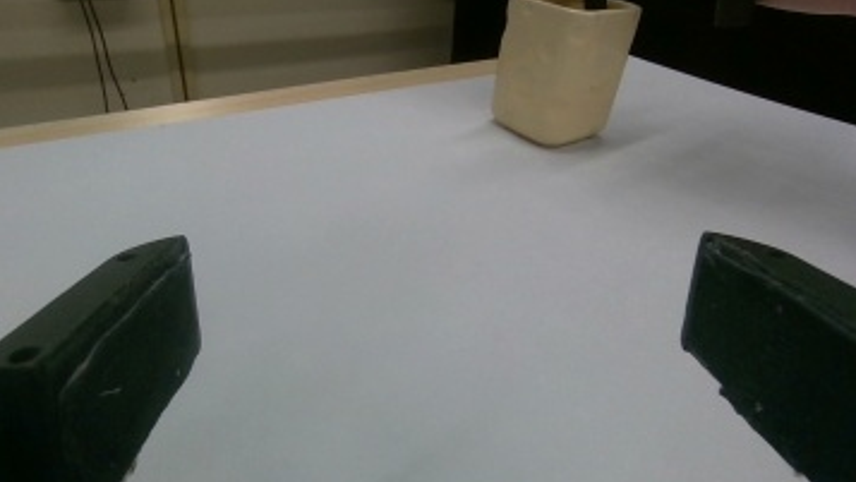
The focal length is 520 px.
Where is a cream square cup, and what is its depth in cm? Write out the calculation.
Pixel: (562, 58)
Edge pixels: (499, 54), (618, 81)
Apparent size = √((618 - 499)² + (81 - 54)²) = 122 px
Physical size ≈ 9.7 cm
Distance = focal length × physical size / apparent size = 520 × 9.7 / 122 = 41.3 cm
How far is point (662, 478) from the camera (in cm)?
19.2
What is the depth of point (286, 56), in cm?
163.9
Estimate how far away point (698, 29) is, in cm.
101.2
